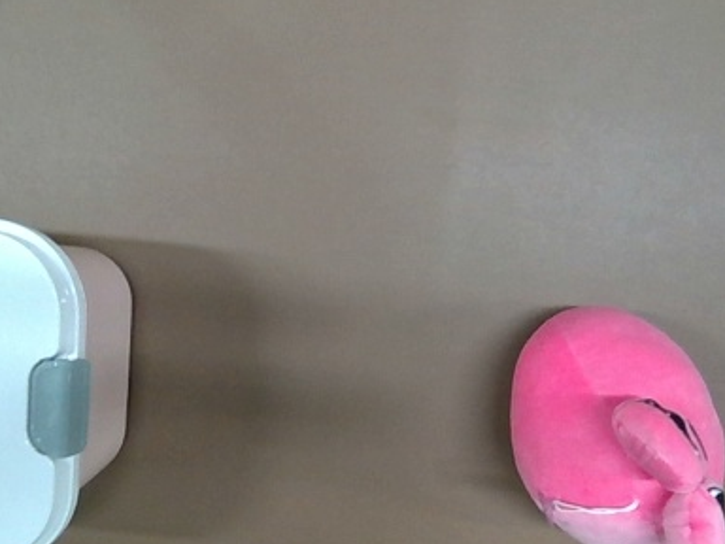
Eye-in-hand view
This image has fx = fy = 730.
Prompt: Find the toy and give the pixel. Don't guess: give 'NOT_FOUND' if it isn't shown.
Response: (x=614, y=420)

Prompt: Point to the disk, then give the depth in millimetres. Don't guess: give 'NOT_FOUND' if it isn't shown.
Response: NOT_FOUND

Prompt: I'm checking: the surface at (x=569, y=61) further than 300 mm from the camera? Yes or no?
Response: Yes.

